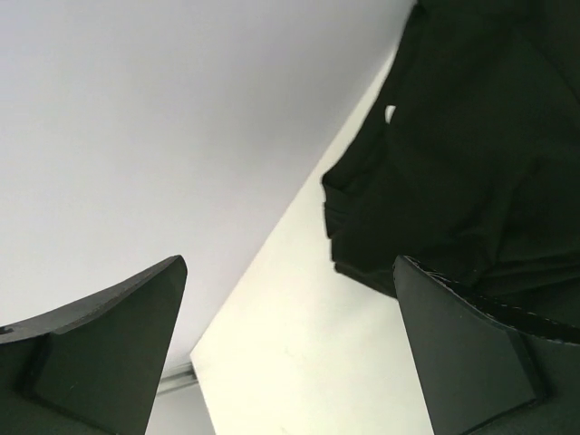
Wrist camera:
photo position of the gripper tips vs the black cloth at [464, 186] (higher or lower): lower
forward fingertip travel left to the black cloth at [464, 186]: 3.0 inches
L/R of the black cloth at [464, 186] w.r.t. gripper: right
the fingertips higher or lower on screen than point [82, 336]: higher
